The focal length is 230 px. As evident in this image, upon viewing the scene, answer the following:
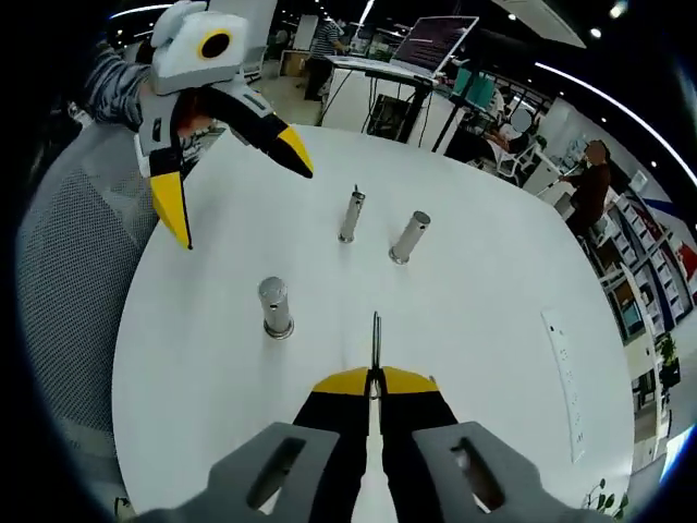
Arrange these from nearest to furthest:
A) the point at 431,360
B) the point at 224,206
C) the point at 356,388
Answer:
the point at 356,388, the point at 431,360, the point at 224,206

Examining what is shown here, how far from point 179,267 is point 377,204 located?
269 mm

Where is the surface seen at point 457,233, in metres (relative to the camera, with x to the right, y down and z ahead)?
(0.150, -0.052, 0.339)

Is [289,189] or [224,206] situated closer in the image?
[224,206]

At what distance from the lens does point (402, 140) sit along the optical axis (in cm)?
74.6

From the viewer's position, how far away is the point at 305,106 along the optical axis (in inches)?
99.90

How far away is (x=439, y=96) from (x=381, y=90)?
48.4cm

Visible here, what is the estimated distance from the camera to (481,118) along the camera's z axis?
2006 millimetres

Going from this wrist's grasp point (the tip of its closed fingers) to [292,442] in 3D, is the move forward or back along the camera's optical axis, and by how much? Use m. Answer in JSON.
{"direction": "back", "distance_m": 0.079}

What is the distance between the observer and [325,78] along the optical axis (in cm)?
255.9

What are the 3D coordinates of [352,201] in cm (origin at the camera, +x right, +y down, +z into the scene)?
(-1.0, -6.4, 22.1)

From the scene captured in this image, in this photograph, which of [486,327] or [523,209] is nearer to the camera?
[486,327]

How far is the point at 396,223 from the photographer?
308mm

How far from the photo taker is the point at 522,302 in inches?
11.60

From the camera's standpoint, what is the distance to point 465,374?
205 mm

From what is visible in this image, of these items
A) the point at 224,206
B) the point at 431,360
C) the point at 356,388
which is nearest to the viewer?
the point at 356,388

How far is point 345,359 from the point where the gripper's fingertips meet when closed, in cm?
6.7

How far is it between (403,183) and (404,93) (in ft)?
5.54

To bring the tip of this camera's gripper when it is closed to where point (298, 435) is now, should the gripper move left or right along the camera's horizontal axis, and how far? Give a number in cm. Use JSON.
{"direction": "left", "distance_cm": 2.2}

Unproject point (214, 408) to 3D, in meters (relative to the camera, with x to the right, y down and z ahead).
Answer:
(-0.117, 0.111, 0.128)

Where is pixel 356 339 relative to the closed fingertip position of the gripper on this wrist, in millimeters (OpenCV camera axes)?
(-9, 4, 75)

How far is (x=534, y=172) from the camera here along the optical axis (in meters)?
2.44

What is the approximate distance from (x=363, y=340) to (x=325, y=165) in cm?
28.4

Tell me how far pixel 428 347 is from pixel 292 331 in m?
0.13

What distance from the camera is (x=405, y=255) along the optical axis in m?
0.26

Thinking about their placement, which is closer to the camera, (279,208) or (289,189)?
(279,208)

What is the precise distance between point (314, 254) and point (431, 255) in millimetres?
150
